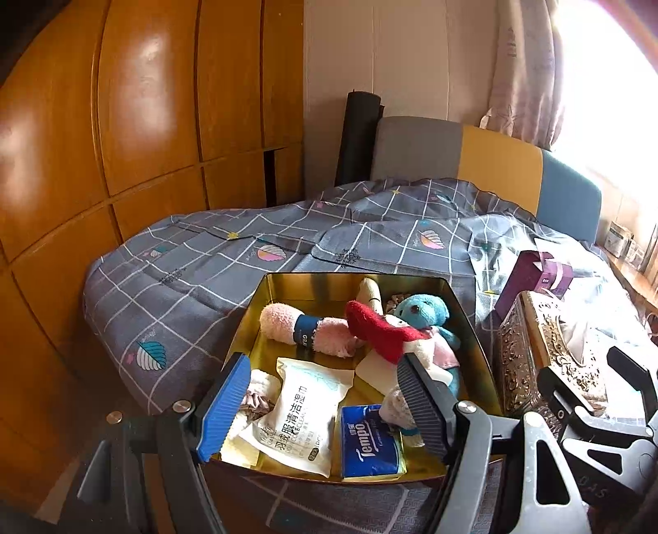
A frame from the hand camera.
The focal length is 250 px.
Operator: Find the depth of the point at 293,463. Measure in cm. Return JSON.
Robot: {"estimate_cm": 18}
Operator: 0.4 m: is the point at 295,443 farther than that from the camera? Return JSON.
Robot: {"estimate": false}
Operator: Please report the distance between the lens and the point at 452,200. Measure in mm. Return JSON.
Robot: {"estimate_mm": 780}
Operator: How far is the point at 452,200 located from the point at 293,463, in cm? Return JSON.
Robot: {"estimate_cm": 90}
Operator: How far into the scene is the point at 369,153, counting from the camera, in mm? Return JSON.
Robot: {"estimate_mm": 1066}
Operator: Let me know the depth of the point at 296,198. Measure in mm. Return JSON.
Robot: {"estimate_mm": 1401}
